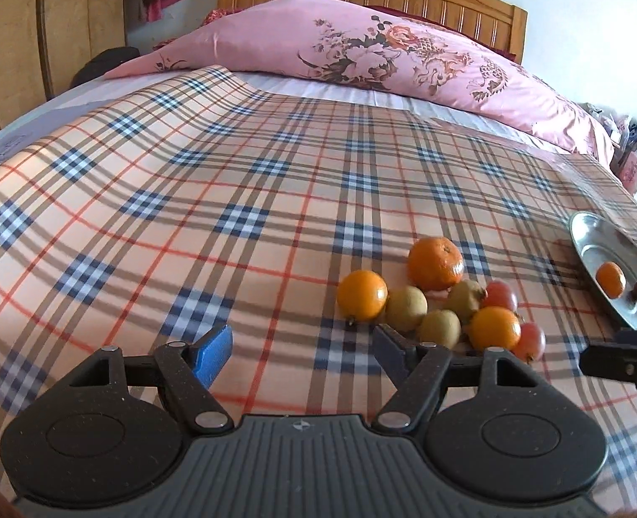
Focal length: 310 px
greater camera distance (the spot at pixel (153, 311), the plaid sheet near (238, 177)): The plaid sheet near (238, 177).
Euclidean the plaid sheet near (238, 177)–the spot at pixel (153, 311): 17.2 centimetres.
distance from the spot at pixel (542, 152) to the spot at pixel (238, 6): 190.1 centimetres.
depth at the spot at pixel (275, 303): 20.4 centimetres.
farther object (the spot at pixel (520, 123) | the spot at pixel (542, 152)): The spot at pixel (520, 123).
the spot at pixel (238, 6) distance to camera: 143.1 centimetres.
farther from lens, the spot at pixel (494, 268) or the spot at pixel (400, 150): The spot at pixel (400, 150).
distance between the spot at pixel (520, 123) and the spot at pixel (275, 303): 86.1 centimetres.
